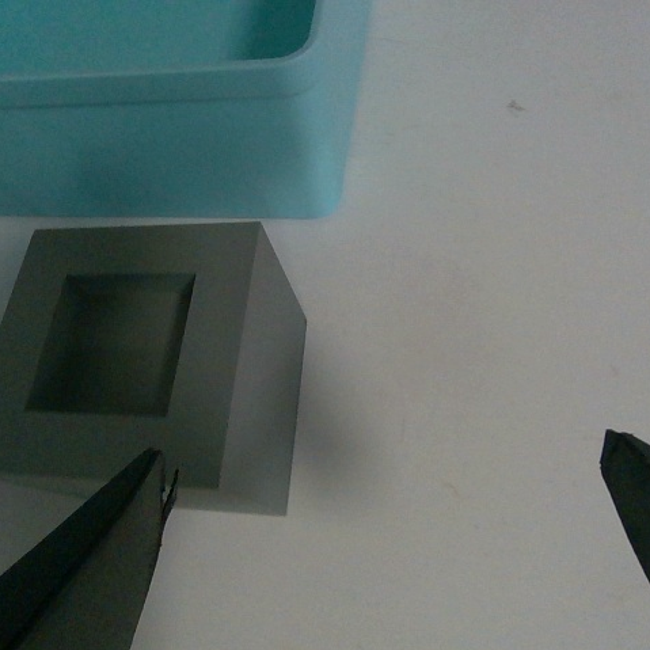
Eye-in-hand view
- Check the wrist cam and decide if the hand goes up or down to aim at the blue box at pixel (29, 107). Tell me briefly.
- Up, in the image.
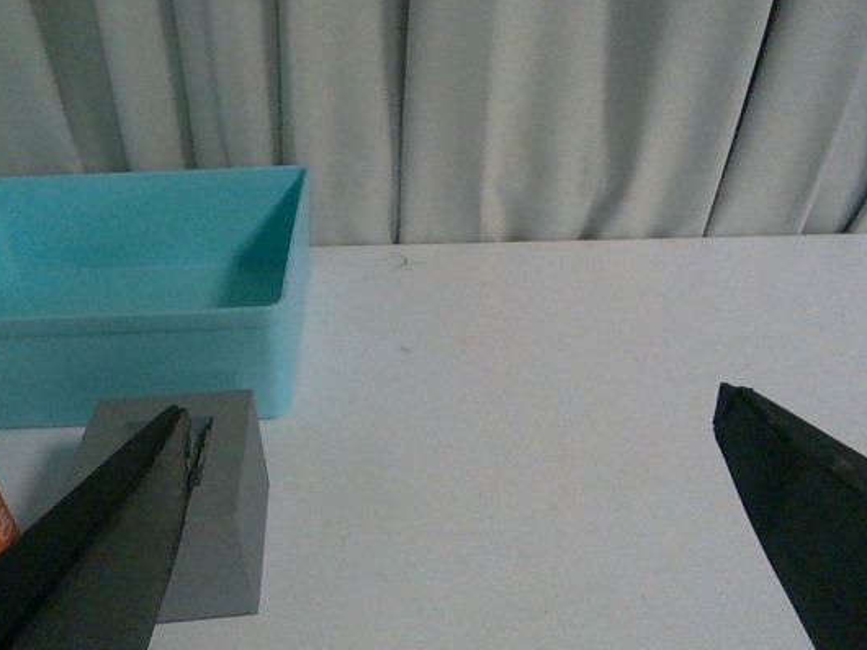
- Check the wrist cam and decide if the hand goes up or down to aim at the rectangular-recess gray cube at pixel (216, 575). Tell me briefly.
- Down, in the image.
